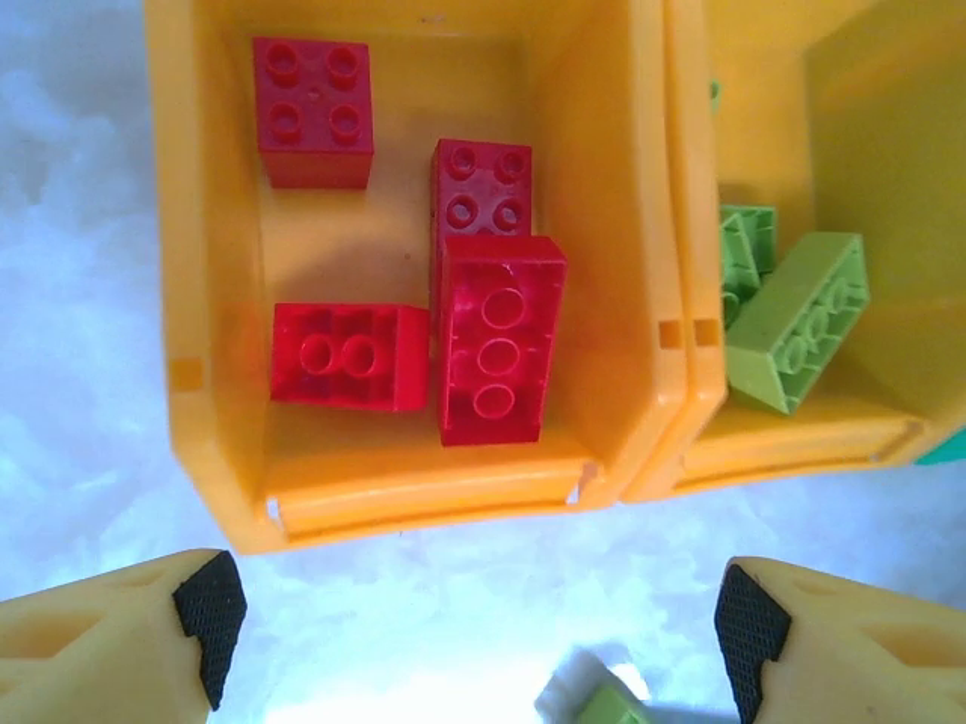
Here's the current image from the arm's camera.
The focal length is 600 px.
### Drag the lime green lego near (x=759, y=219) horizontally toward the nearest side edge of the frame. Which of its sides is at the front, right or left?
Right

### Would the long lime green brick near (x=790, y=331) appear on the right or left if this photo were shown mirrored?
Left

